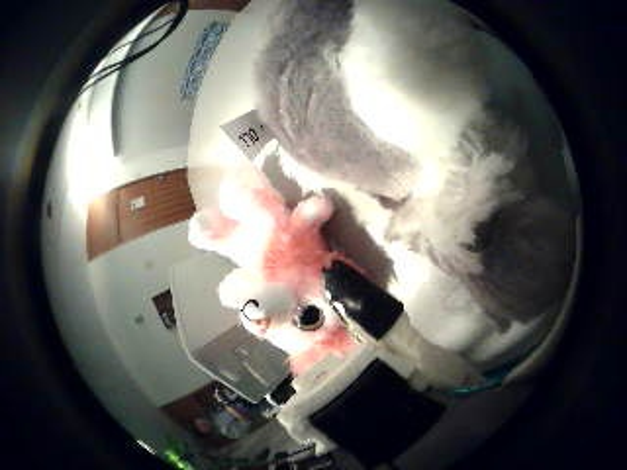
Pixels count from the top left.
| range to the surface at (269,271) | 98 mm |
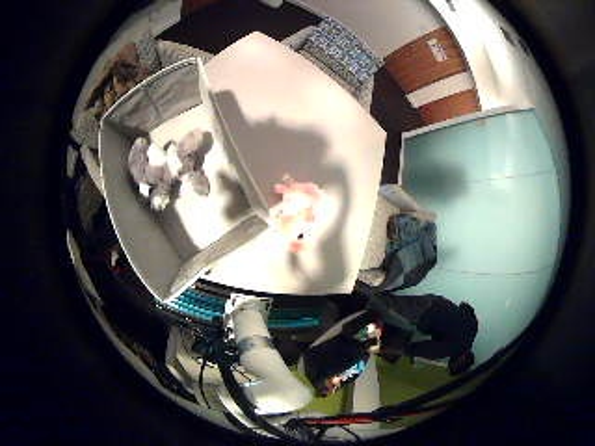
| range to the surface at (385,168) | 2191 mm |
